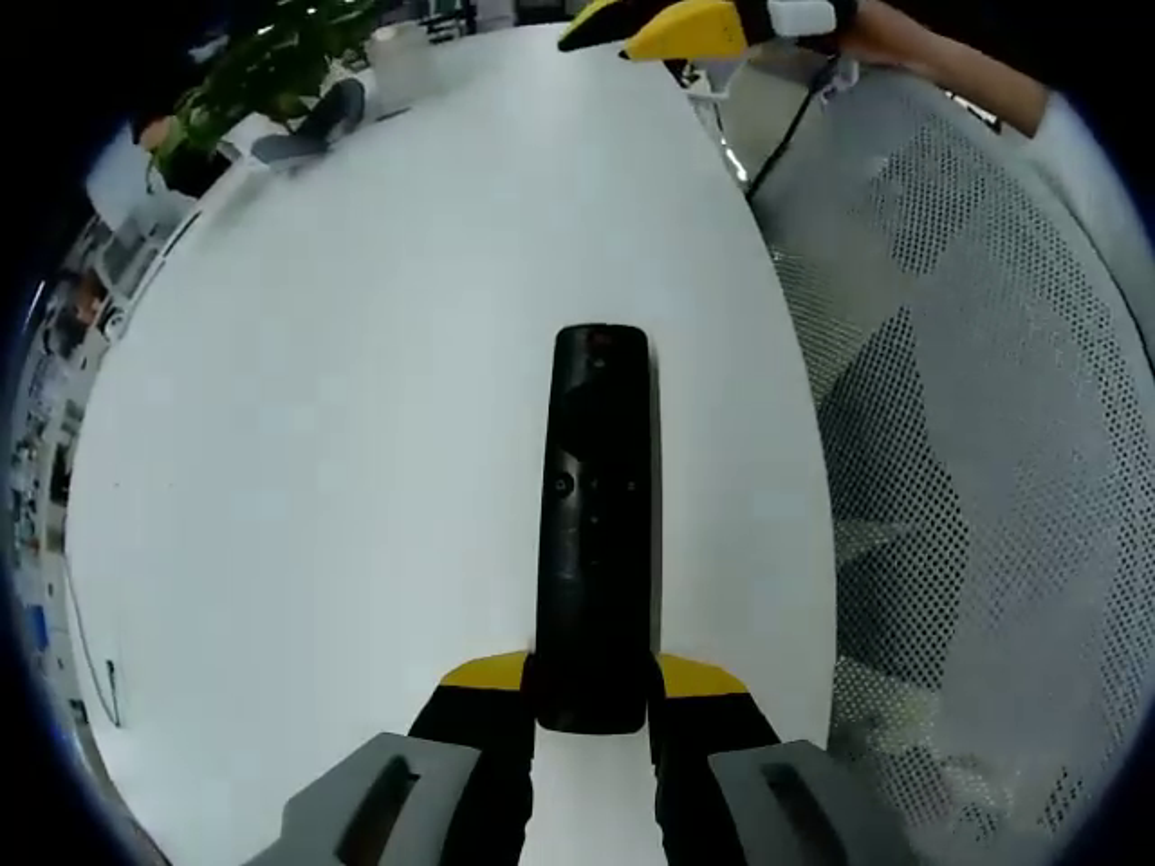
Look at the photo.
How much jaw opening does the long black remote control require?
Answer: About 3.4 centimetres, judging by the image.
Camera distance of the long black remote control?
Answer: Roughly 10.4 centimetres from the viewpoint.
